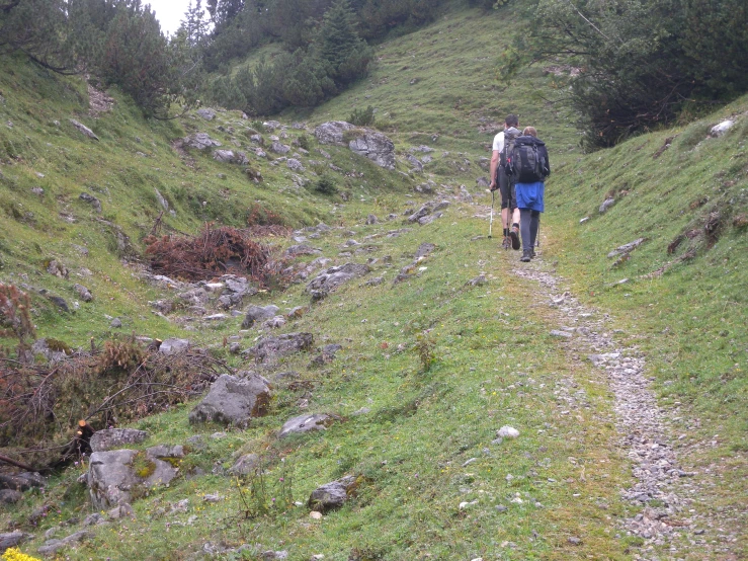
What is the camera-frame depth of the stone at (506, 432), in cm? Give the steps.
Opposite edges: (497, 432), (519, 432)
Real span across the view: about 23.3 cm
Span in pixels = 519 - 497 = 22 px
Focal length: about 660 px
Depth = focal length * real span / span in pixels = 660 * 23.3 / 22 = 699.0 cm
